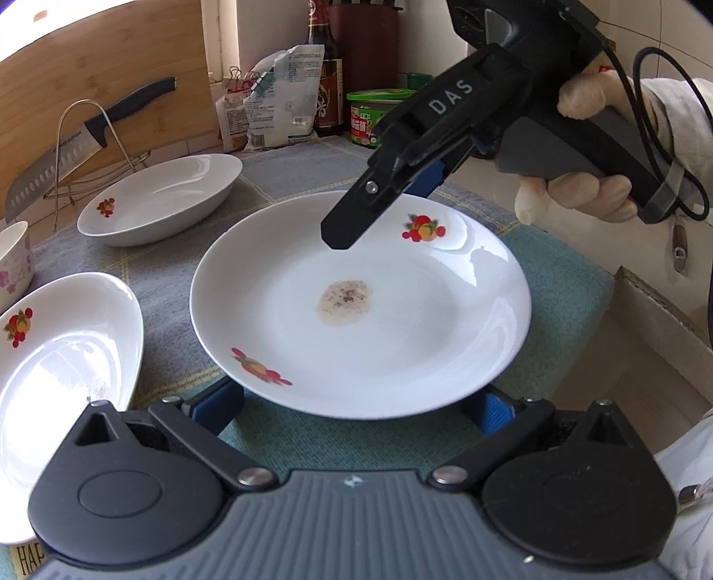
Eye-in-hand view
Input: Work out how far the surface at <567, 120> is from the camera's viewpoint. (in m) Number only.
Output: 0.126
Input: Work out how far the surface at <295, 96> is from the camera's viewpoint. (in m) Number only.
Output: 0.396
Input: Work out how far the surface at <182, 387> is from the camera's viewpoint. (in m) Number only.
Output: 0.147
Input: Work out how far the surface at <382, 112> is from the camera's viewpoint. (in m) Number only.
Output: 0.385
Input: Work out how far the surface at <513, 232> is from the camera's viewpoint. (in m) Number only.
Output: 0.259
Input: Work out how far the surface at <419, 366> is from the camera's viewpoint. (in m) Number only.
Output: 0.153
